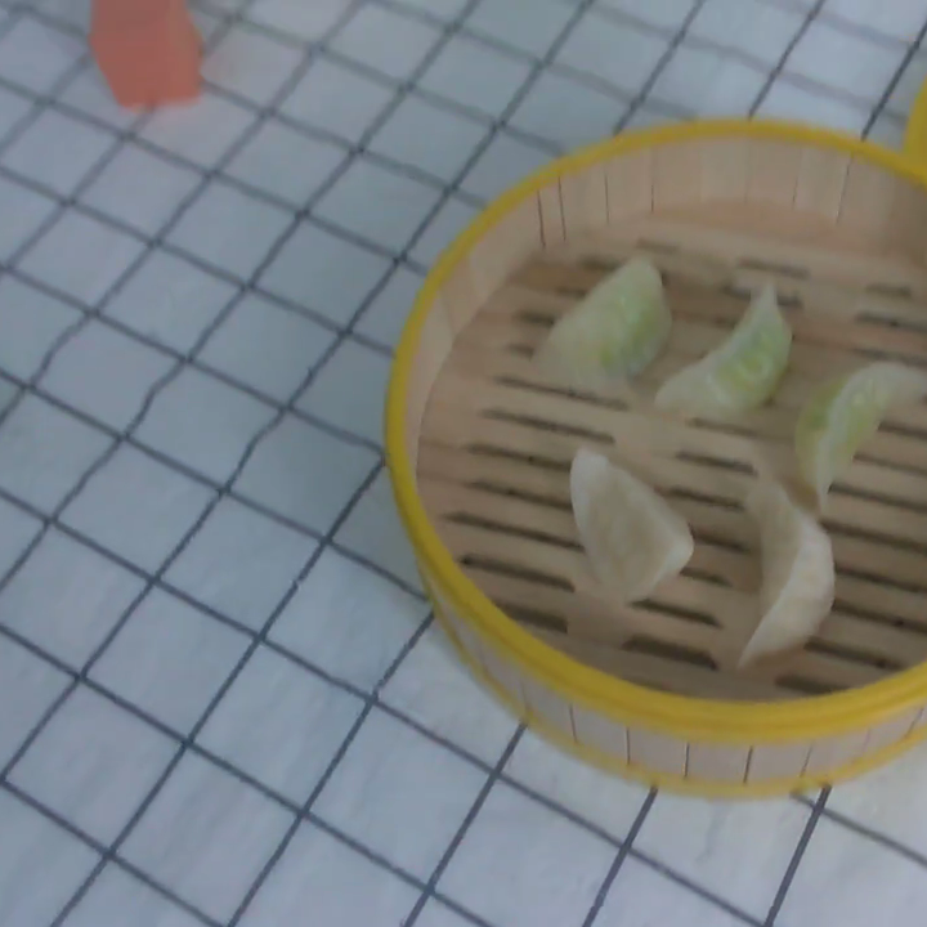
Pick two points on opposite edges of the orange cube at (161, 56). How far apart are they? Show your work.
Actual span: about 4.7 cm
Endpoints: (92, 56), (202, 56)
Span in the image = 202 - 92 = 110 px
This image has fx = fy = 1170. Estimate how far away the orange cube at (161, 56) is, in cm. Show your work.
Distance from the camera = focal length * actual span / span in the image = 1170 * 4.7 / 110 = 50.0 cm
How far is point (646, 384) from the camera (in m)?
0.414
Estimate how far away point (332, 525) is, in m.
0.438
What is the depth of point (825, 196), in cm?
41.9
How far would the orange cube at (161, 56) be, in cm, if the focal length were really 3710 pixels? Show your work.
Distance from the camera = focal length * actual span / span in the image = 3710 * 4.7 / 110 = 158.5 cm
